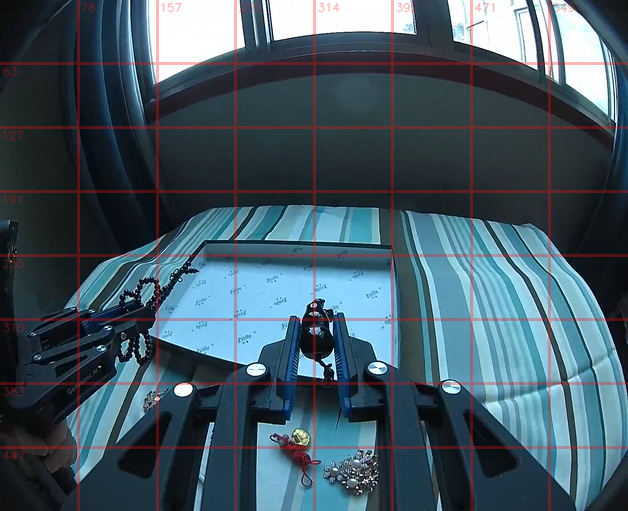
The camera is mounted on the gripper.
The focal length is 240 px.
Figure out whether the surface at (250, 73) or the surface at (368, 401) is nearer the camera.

the surface at (368, 401)

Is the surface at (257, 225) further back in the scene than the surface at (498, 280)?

yes

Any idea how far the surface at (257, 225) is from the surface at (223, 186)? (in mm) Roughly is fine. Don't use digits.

four hundred thirteen millimetres

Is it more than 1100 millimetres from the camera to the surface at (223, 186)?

no

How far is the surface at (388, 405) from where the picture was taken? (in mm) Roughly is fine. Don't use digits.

sixty millimetres

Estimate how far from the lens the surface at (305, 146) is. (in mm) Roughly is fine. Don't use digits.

six hundred eighty-four millimetres

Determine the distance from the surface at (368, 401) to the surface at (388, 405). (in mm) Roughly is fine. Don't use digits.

nine millimetres

